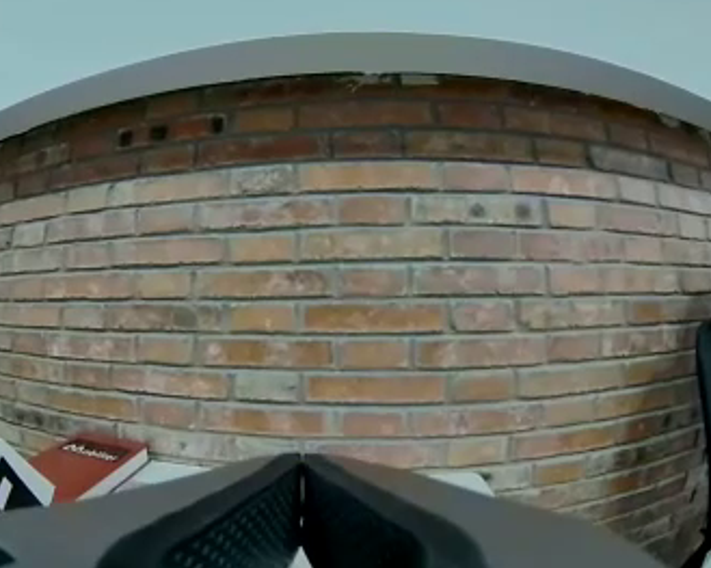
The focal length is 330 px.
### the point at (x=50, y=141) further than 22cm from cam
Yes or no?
yes

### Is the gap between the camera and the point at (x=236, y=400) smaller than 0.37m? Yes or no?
no

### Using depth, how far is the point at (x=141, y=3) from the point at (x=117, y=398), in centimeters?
Estimated: 69.6cm.

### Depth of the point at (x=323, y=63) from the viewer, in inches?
17.5in, roughly.

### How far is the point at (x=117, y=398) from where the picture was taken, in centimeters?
48.7cm.

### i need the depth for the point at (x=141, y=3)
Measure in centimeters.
The camera is 36.2cm from the point at (x=141, y=3).

